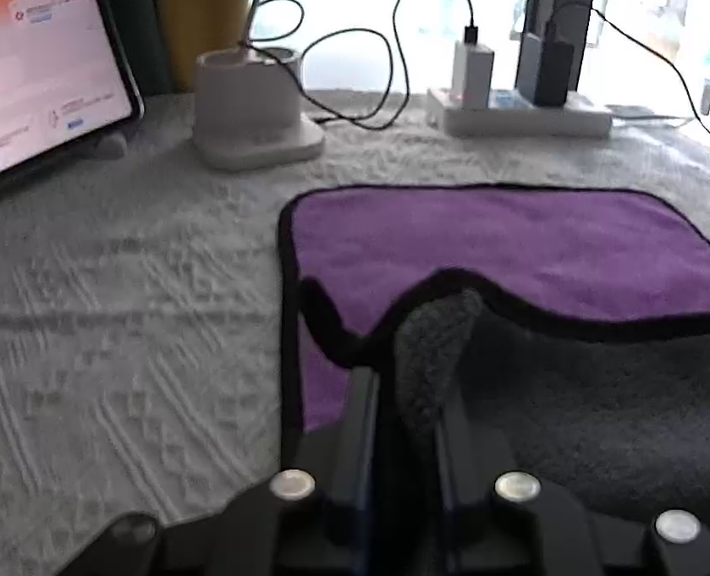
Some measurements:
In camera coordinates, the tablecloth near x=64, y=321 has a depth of 24.3 cm.
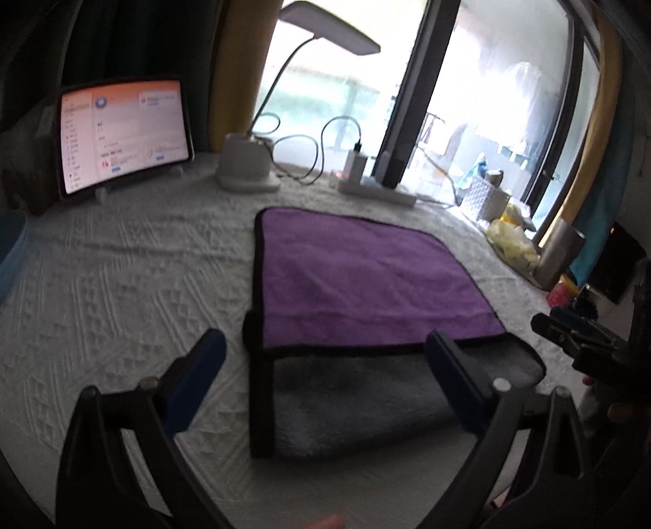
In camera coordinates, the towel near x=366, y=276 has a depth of 26.0 cm.
